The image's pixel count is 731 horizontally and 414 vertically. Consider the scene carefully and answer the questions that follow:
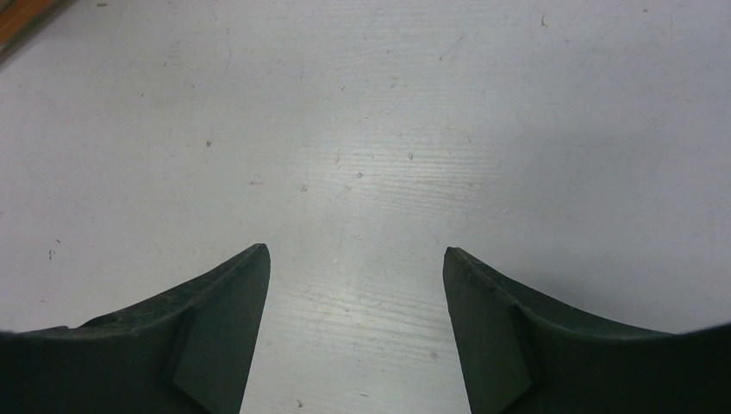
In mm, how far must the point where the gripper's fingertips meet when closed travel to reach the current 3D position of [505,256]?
125

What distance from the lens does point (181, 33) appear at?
1.033 feet

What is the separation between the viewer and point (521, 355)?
7.7 cm

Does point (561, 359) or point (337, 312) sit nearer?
point (561, 359)

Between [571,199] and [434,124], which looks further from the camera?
[434,124]

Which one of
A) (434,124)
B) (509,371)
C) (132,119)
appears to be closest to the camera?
(509,371)

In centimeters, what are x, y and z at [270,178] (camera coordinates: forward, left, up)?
(28.4, 7.0, 2.1)

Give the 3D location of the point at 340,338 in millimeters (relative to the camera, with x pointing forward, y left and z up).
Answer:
(263, 16, -93)

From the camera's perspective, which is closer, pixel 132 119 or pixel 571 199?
pixel 571 199

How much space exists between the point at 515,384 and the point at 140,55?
378 mm

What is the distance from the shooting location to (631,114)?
0.708ft

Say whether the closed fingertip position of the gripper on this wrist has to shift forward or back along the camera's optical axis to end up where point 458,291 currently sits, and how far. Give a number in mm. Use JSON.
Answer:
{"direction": "back", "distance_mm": 23}

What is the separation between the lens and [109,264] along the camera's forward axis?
1.077ft

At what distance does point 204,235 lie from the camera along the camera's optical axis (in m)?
0.300

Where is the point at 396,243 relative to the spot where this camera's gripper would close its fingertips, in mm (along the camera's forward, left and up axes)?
(104, -26, -7)

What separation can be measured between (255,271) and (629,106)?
0.227m

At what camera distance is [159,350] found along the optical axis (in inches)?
2.68

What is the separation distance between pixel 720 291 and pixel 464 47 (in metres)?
0.203

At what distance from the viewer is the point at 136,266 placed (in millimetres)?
319

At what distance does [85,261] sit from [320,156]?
0.246 metres

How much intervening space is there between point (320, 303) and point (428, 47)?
19.3cm

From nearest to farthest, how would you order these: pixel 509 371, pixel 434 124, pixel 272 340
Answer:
pixel 509 371
pixel 434 124
pixel 272 340

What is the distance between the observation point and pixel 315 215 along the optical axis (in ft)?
0.892

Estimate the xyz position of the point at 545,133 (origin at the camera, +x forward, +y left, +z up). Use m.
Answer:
(0.229, -0.112, 0.045)

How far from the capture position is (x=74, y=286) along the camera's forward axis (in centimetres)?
33.9

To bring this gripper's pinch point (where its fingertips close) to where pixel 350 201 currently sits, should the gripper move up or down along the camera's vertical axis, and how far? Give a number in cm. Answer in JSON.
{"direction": "up", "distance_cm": 2.2}

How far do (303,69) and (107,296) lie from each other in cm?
26.1
